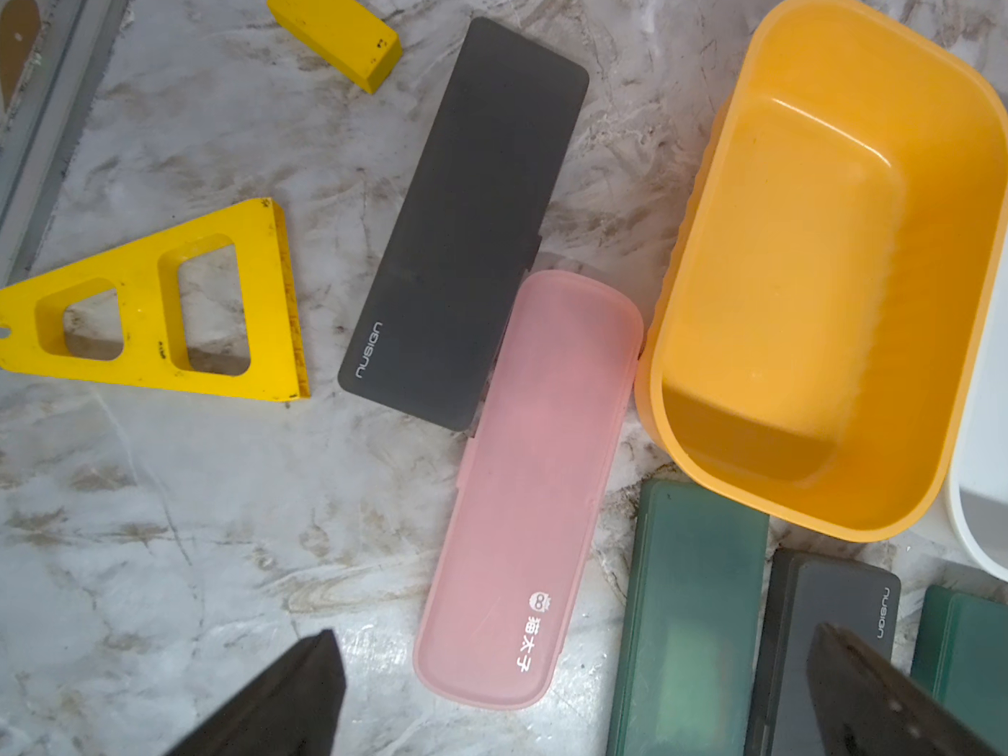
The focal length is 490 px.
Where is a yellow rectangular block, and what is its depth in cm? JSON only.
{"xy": [333, 26], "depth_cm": 25.3}
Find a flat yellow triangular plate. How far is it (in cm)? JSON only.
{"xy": [146, 313], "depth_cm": 22.9}
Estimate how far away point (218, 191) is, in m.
0.252
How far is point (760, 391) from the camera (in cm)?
29.7
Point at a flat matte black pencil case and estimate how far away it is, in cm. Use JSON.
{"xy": [467, 225], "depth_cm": 24.9}
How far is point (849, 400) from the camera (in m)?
0.304
